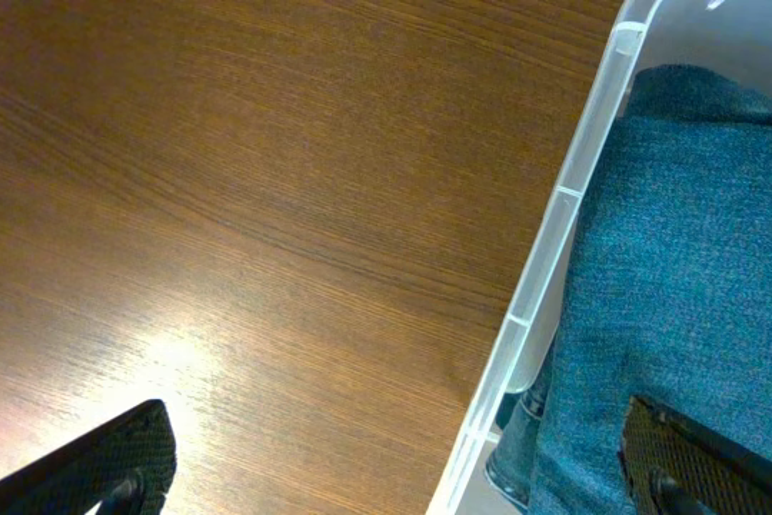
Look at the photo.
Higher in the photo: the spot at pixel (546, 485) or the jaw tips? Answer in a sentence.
The jaw tips are higher in the photo.

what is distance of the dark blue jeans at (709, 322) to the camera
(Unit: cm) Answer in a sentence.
Looking through the camera, the dark blue jeans are about 17 centimetres away.

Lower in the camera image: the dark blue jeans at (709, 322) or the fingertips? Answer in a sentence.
The fingertips are lower in the camera image.

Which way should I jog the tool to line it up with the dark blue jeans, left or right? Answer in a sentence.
To grasp the dark blue jeans, the jaws have to slide right.

